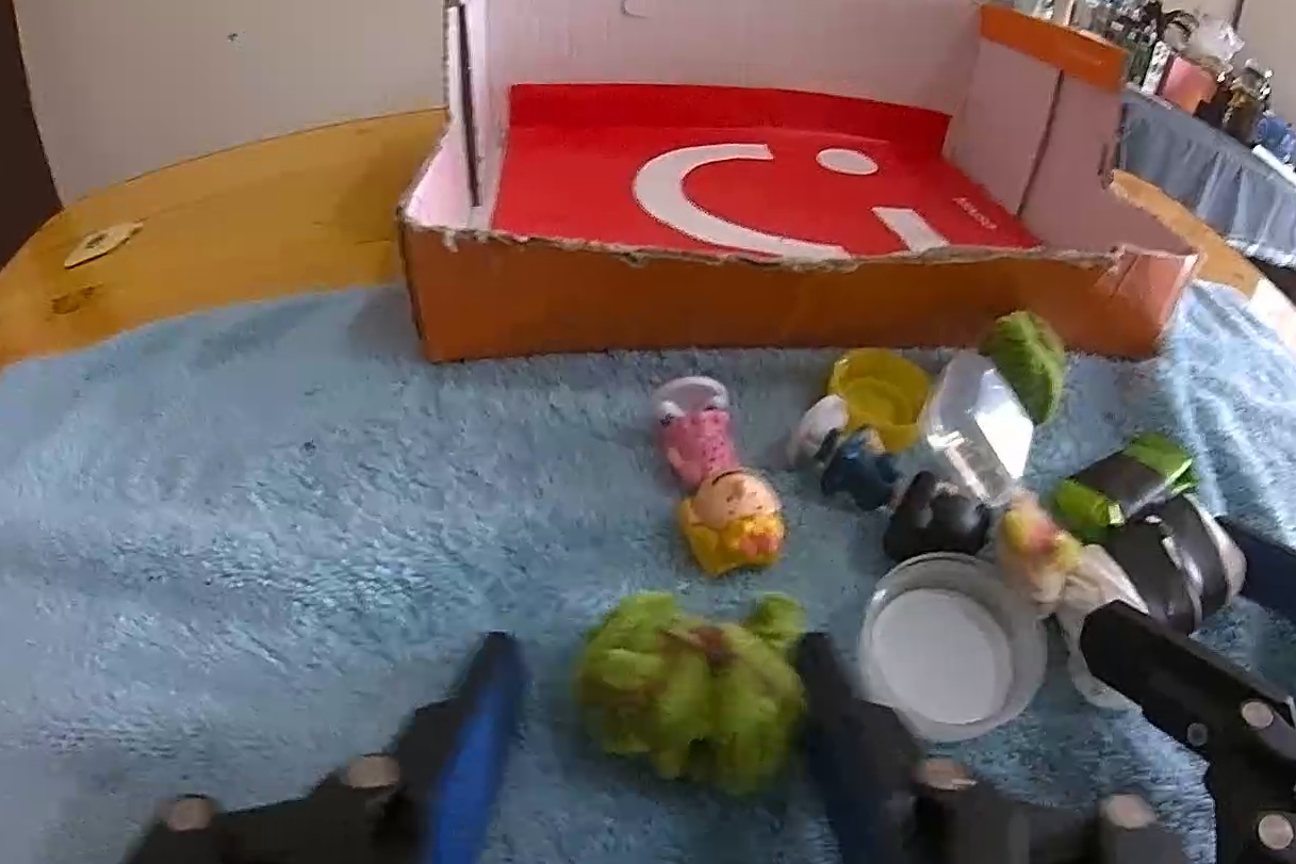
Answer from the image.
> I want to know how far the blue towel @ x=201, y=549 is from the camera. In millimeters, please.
134
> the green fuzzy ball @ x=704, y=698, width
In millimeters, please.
39
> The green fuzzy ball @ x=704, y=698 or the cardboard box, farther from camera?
cardboard box
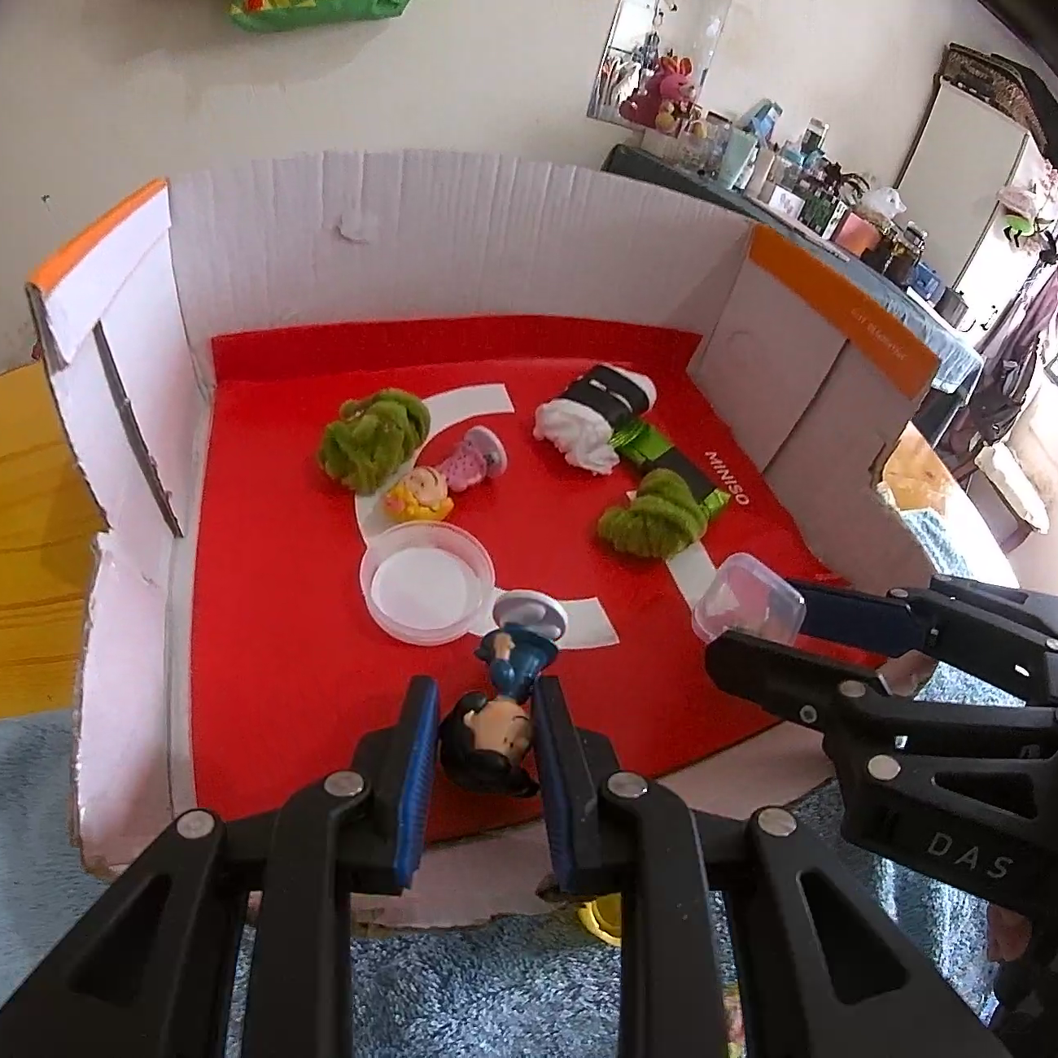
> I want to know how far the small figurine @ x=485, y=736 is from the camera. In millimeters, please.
103
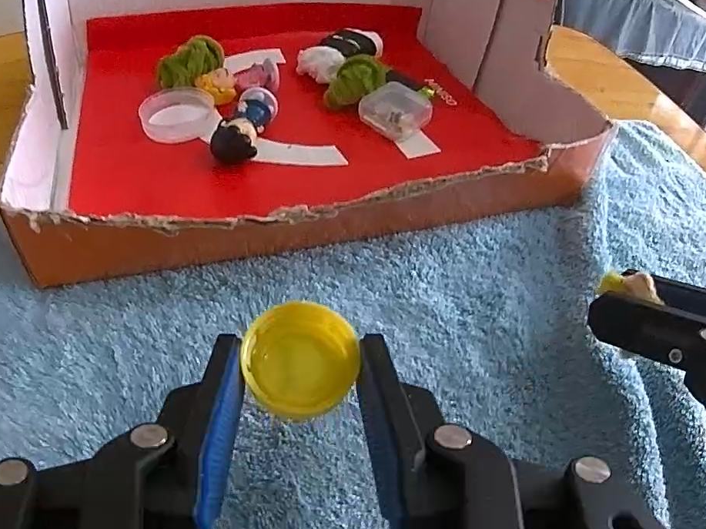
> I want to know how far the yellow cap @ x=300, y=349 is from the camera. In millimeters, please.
116
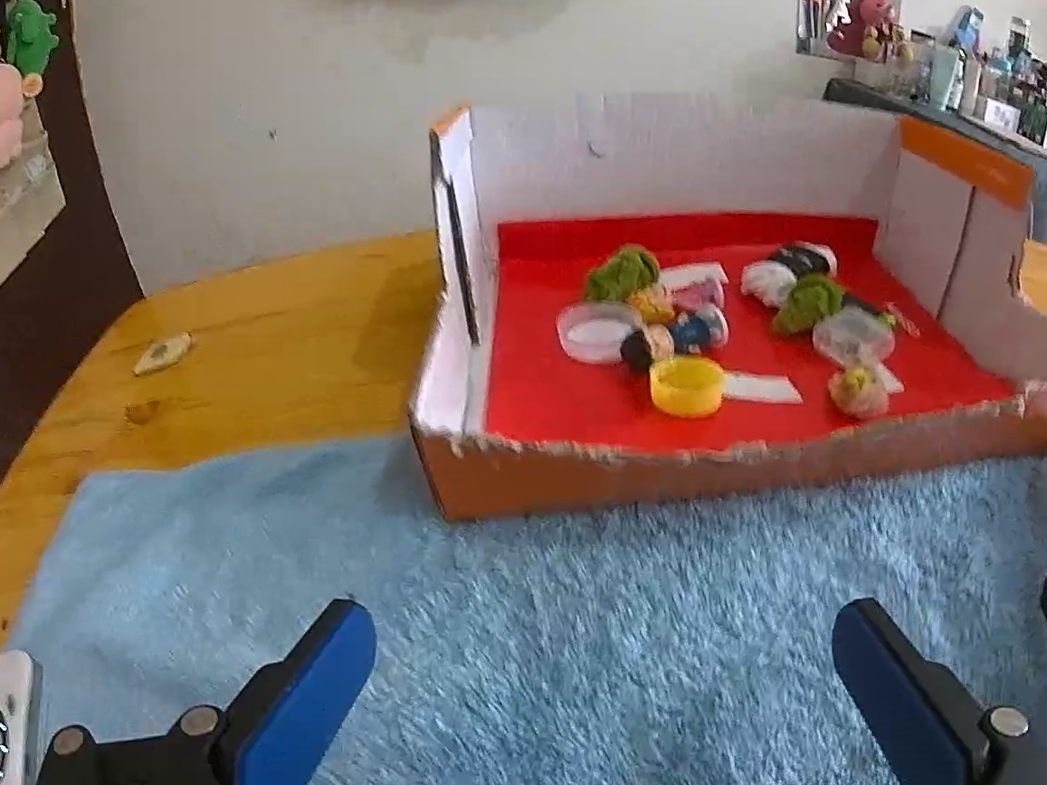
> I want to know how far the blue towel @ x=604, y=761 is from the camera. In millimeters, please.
131
